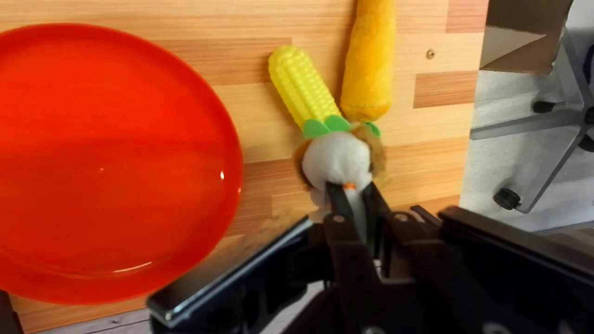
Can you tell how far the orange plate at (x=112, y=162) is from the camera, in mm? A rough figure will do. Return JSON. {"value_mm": 232}
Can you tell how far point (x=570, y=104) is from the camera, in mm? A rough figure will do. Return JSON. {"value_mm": 1017}
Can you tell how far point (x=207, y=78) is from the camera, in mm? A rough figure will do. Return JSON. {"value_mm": 236}
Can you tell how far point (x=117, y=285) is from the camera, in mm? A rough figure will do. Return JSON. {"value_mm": 248}
